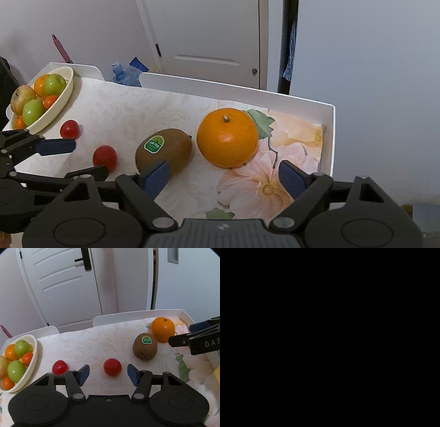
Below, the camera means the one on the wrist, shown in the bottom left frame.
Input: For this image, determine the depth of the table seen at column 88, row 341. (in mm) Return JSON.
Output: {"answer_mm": 247}
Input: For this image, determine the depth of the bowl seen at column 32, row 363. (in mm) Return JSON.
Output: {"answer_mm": 182}
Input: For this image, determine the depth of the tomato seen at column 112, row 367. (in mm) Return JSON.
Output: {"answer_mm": 170}
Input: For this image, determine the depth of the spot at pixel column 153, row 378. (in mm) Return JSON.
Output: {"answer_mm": 87}
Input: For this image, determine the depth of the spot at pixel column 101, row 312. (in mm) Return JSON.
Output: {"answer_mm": 1212}
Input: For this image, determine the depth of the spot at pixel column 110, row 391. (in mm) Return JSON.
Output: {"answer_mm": 162}
